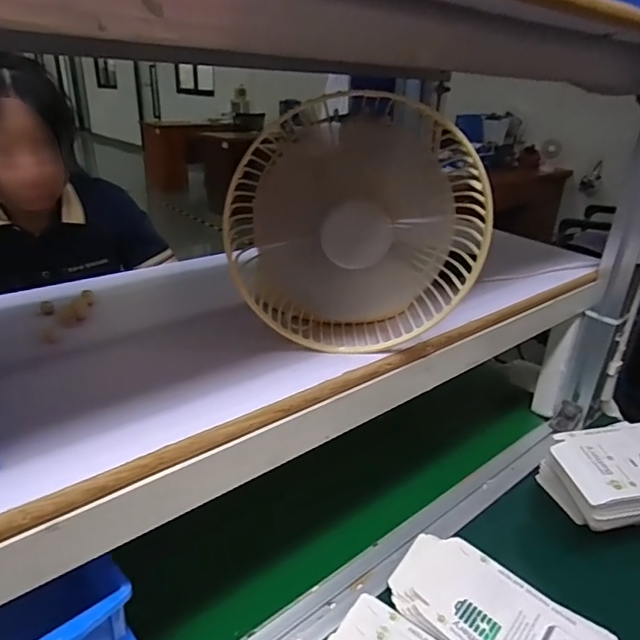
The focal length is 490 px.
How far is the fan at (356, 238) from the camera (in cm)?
39.4
